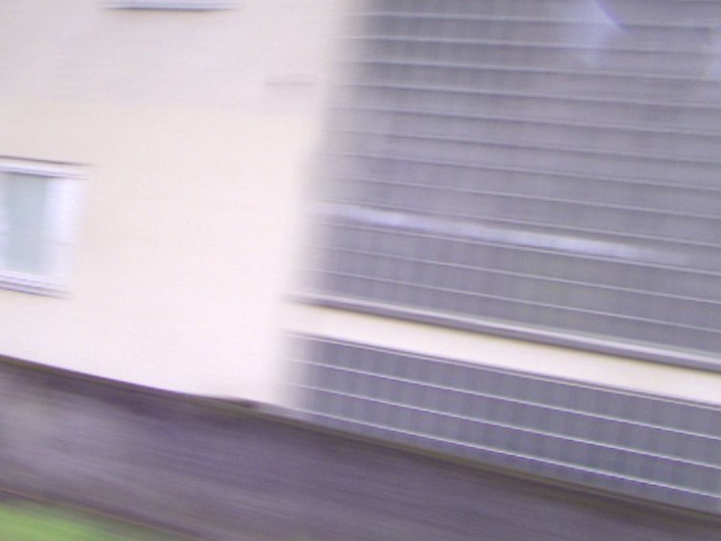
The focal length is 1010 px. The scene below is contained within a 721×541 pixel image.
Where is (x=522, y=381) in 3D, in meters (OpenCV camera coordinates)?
(1.26, 0.85, 8.10)

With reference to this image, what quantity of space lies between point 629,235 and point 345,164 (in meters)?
2.52

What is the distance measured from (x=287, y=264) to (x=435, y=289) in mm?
1307

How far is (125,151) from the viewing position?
31.0 feet

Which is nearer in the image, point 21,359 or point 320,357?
point 21,359

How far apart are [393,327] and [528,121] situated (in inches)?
75.7

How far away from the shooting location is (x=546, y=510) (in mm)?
5888

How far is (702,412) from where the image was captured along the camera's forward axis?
7640 mm

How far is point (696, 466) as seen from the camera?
7578 mm

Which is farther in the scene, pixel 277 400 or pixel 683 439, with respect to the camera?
pixel 277 400

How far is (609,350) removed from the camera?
308 inches

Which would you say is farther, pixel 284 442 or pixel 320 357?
pixel 320 357

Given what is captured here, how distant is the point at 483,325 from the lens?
8.23 meters

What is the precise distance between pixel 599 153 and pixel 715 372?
71.7 inches

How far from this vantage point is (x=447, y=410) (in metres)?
8.23

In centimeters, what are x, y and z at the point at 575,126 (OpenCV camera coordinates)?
(169, -110, 836)

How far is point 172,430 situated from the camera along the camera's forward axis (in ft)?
23.1

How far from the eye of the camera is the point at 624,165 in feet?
26.6

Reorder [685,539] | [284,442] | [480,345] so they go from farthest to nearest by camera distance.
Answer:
1. [480,345]
2. [284,442]
3. [685,539]

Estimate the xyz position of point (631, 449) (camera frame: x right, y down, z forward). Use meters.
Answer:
(2.01, 1.30, 7.76)

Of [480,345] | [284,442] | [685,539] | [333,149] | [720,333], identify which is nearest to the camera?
[685,539]

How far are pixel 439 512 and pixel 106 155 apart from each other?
5.04m

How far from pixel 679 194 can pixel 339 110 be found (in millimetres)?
2852
